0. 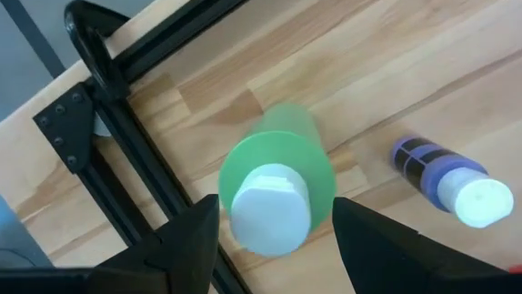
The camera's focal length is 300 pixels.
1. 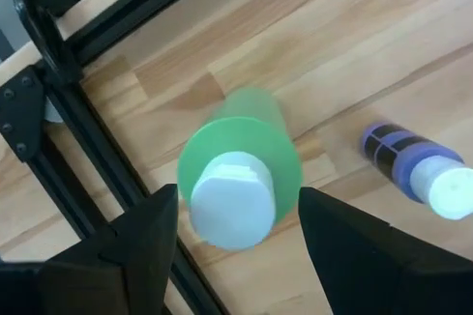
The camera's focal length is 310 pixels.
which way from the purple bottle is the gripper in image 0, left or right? left
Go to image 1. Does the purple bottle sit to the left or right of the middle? right
